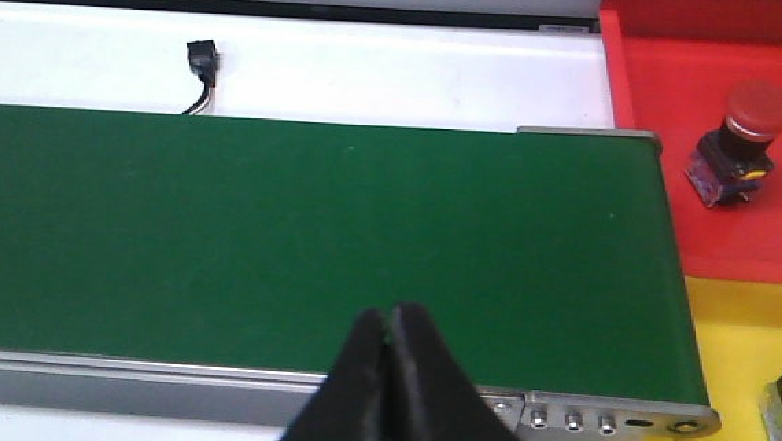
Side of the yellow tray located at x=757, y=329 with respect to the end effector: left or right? Right
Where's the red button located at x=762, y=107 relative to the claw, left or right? Right
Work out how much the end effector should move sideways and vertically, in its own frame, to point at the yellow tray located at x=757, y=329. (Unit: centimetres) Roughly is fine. Right by 20cm and down by 14cm
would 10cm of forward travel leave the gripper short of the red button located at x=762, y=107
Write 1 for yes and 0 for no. 1
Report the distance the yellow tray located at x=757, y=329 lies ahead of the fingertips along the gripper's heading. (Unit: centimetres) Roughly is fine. 22cm
